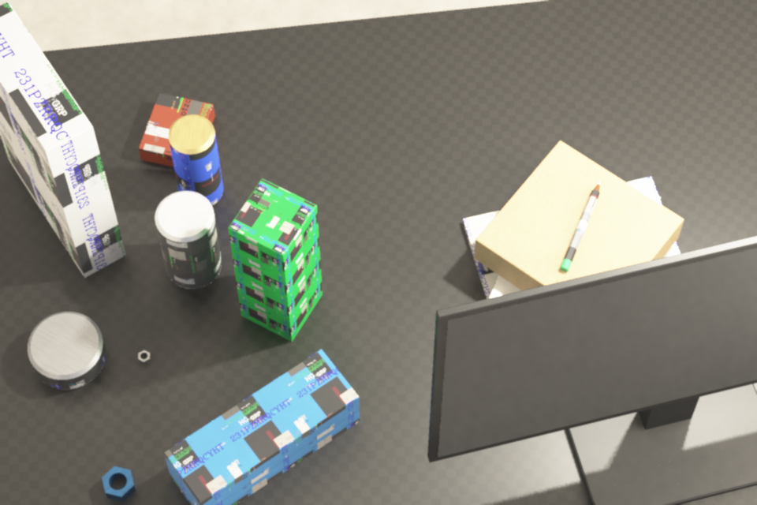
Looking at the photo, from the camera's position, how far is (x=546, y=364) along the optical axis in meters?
1.796

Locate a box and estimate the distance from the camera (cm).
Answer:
[264, 434], 199.0 cm

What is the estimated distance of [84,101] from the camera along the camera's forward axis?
227.5 cm

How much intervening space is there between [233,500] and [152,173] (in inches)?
17.34

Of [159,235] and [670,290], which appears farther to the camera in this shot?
[159,235]

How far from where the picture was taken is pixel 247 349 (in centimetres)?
211.6

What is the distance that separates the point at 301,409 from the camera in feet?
6.573

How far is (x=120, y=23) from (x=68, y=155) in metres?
1.516

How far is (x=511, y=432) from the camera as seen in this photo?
1.929 metres

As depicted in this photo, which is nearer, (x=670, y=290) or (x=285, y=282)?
(x=670, y=290)

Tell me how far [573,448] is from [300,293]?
1.147ft

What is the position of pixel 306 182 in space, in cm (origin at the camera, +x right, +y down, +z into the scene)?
(-8.7, -8.4, 222.0)

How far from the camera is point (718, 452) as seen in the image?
6.709ft

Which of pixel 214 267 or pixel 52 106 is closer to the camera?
pixel 52 106

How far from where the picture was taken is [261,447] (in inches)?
78.08

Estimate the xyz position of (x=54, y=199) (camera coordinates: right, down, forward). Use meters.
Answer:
(-0.360, -0.059, 2.044)

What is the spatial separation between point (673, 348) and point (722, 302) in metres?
0.091

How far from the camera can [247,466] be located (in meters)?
1.973
